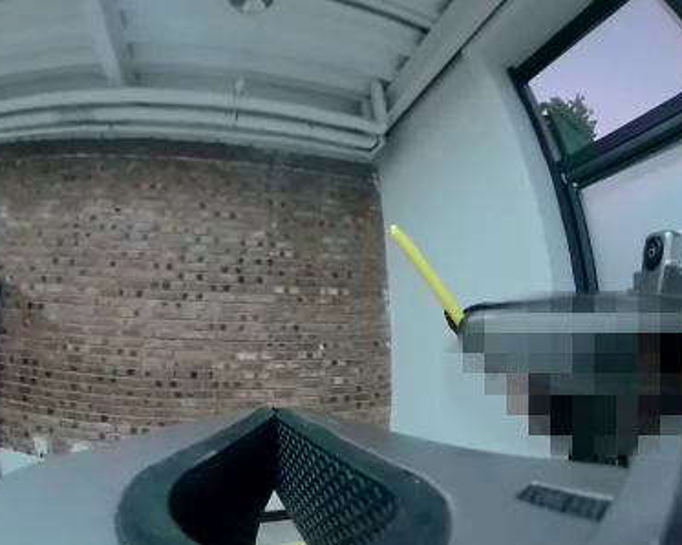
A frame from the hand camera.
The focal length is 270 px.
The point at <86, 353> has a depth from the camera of 1080 millimetres.
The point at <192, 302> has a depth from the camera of 1412 millimetres.
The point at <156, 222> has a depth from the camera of 1387 millimetres.
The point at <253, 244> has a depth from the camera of 1634 millimetres.
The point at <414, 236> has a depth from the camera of 1783 millimetres.
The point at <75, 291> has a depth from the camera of 1105 millimetres.
